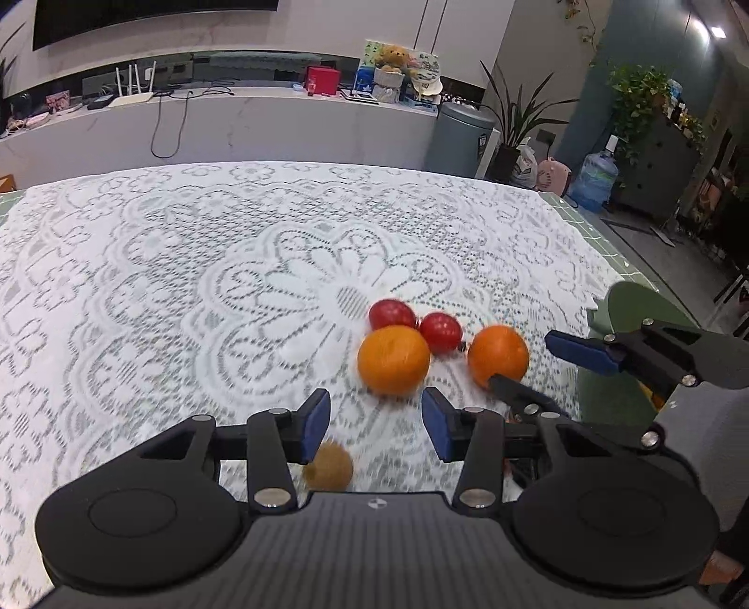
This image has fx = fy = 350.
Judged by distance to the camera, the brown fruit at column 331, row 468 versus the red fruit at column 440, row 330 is closer.
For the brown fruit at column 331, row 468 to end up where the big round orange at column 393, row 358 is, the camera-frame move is 0.03 m to the right, 0.05 m up and 0.05 m forward.
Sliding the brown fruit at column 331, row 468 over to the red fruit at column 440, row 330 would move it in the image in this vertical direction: up.
